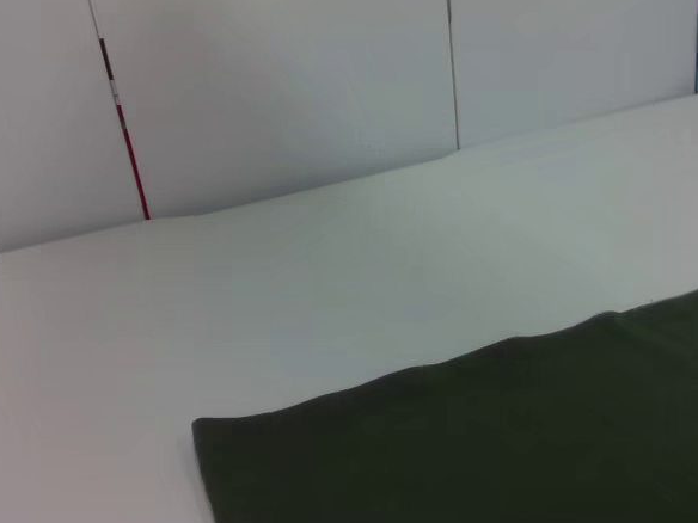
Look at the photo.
**In this photo, does the thin red rod seen at (140, 189) lie less than 100 cm from the point the shot was taken from?
1: No
2: Yes**
2

**The thin red rod seen at (140, 189) and the shirt seen at (502, 454): distance?
1: 57.4 cm
2: 35.3 cm**
1

**the camera and the shirt seen at (502, 454) more than 89 cm apart?
1: Yes
2: No**
2

**Need to know if the spot at pixel (26, 105) is further from the camera than the spot at pixel (71, 344).
1: Yes
2: No**
1

**Where along the depth axis is the spot at pixel (91, 281), counting from the camera?
1: 39.6 cm
2: 13.4 cm
3: 23.0 cm
4: 68.2 cm**
4

**which one closer to camera, the spot at pixel (564, 37) or the spot at pixel (69, 158)?
1: the spot at pixel (69, 158)
2: the spot at pixel (564, 37)**
1

